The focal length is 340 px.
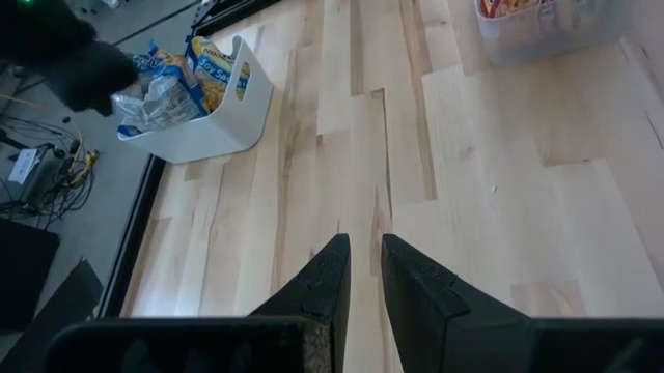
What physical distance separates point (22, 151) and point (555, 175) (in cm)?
375.9

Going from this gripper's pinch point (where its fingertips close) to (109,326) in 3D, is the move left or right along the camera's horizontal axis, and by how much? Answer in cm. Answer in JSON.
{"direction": "left", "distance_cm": 3.4}

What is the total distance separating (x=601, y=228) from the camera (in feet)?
0.795

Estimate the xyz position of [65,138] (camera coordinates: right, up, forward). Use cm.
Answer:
(-228.0, 43.7, 281.7)

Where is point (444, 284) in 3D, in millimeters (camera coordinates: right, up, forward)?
(23, -20, 71)

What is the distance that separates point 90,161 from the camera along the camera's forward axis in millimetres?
2506

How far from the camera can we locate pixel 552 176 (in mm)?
272

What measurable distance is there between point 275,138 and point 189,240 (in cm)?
17.2

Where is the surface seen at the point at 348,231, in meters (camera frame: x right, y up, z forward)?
(0.013, -0.041, 0.333)

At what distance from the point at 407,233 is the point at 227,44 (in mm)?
497

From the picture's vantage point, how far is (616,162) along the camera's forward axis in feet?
0.840

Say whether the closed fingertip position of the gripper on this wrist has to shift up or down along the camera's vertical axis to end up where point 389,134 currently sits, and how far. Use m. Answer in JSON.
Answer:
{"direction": "up", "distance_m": 0.079}

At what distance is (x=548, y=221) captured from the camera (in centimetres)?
25.9

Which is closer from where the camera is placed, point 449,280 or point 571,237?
point 449,280

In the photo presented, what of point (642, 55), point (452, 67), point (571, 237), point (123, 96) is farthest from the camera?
point (123, 96)

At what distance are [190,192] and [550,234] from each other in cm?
42.6

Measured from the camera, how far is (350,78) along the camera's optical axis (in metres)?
0.428

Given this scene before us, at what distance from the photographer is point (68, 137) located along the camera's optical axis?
9.219 feet

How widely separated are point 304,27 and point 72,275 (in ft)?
7.343

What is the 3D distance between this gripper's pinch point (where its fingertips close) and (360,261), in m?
0.210

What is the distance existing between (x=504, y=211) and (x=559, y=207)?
0.128ft

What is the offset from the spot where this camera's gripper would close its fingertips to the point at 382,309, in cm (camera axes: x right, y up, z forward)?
(3.0, -8.3, 17.7)

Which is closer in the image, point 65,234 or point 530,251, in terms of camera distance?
point 530,251

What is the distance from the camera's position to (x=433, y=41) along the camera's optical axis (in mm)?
394

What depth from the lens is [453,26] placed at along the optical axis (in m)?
0.390

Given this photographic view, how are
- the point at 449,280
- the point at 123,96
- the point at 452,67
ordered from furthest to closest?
the point at 123,96 → the point at 452,67 → the point at 449,280

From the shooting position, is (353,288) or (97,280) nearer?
(353,288)
